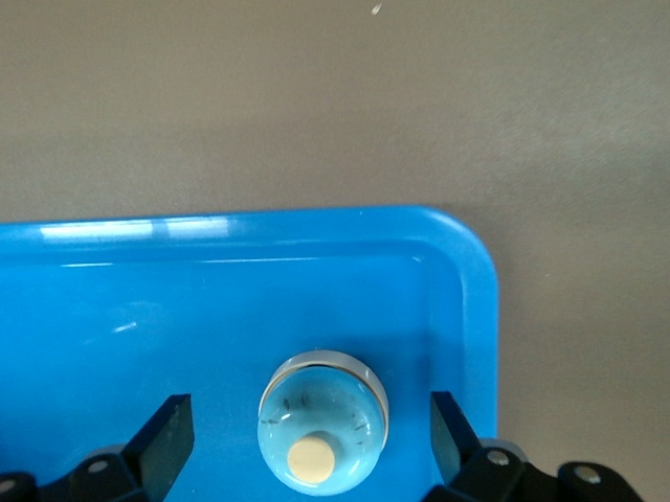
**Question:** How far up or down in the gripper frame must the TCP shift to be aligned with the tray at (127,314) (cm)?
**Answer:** up by 2.1 cm

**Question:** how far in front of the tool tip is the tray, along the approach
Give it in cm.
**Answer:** about 5.4 cm

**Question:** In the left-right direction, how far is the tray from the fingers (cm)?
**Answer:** left by 10.0 cm

